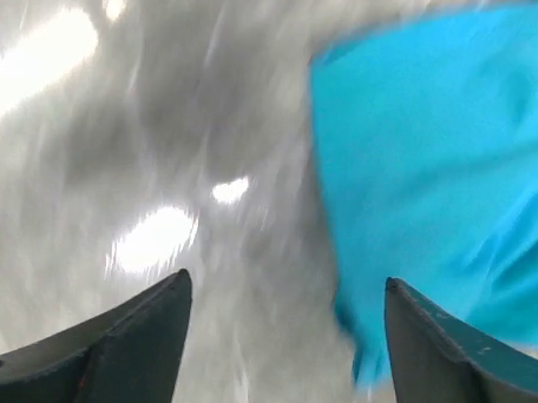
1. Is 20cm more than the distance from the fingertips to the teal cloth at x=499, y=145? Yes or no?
Yes.
